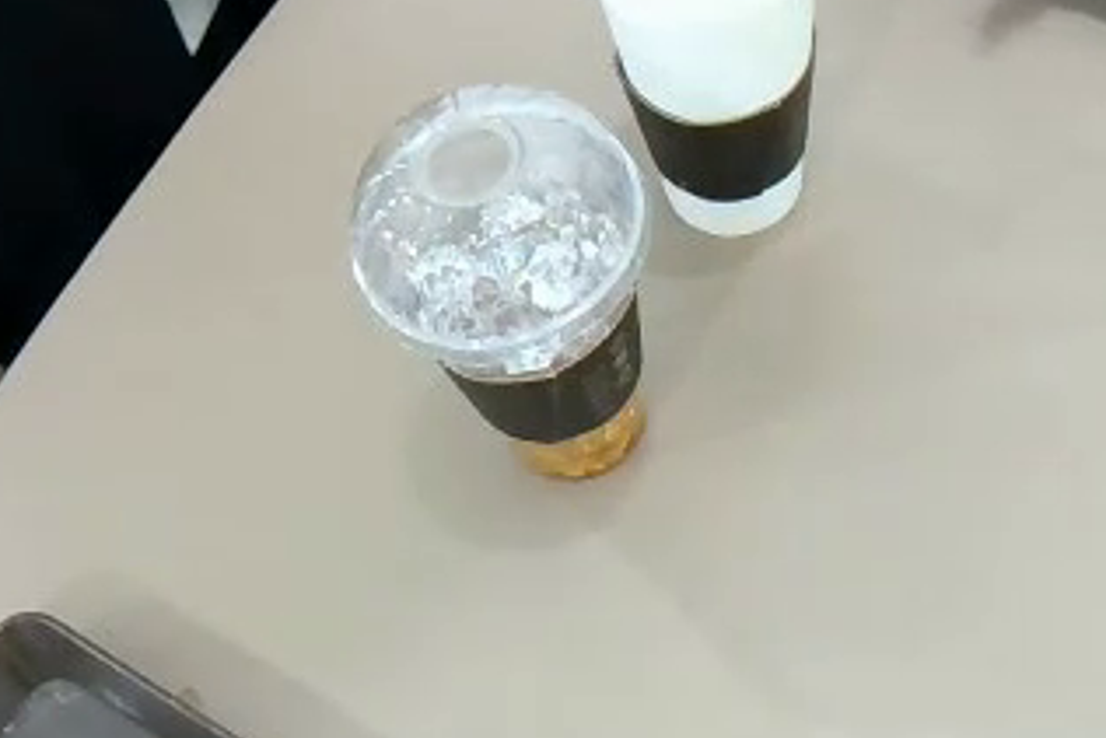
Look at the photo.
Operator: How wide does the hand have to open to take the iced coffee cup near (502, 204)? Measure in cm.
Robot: I'd estimate 8.2 centimeters.
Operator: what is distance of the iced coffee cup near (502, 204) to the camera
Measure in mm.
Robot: Roughly 364 millimeters from the viewpoint.
